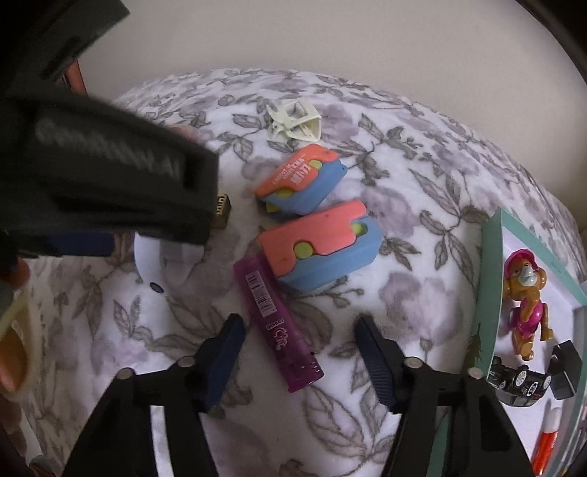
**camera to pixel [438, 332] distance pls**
11.7 cm

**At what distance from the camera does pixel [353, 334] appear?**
11.9 cm

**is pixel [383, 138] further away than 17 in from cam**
no

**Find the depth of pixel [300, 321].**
12.3 cm

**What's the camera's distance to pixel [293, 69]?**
32.6 cm

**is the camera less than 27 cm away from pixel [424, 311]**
yes

